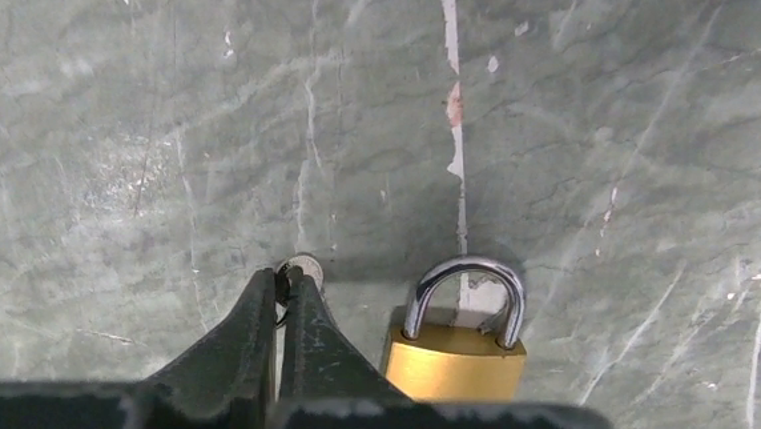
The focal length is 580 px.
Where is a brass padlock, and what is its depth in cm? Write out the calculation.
Location: (453, 363)
Edges: (393, 329), (519, 329)
Size in pixels = 519 - 393 = 126 px
Actual size ≈ 3.4 cm
Depth = focal length * actual size / size in pixels = 580 * 3.4 / 126 = 15.7 cm
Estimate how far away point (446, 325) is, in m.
0.161
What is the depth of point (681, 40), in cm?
12.1
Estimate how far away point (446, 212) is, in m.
0.144
